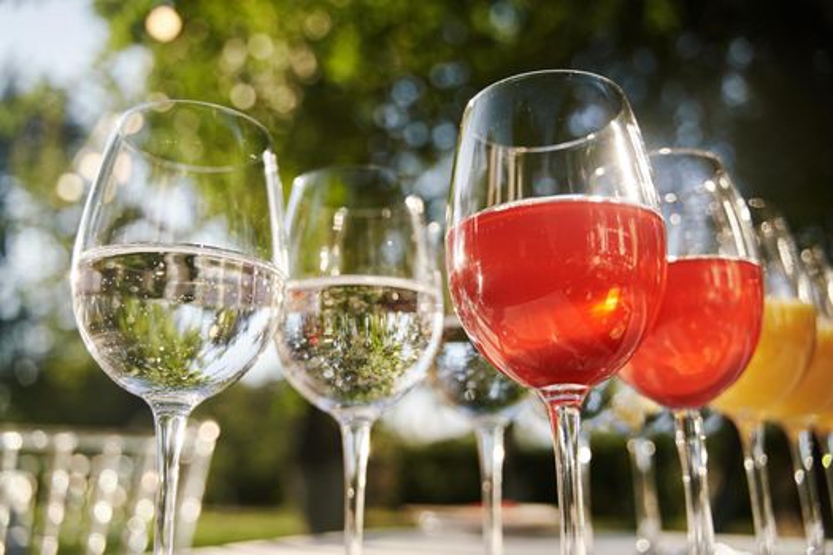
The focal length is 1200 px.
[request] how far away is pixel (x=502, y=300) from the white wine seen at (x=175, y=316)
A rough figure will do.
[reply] around 128 millimeters
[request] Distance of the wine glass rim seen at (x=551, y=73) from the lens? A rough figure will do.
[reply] around 478 millimeters
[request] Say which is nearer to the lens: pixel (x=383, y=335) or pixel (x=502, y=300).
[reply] pixel (x=502, y=300)
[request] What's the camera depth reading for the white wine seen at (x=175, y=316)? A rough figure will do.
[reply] around 469 millimeters
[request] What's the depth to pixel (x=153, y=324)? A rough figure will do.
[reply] around 466 millimeters
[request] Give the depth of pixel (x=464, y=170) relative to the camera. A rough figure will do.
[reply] around 484 millimeters
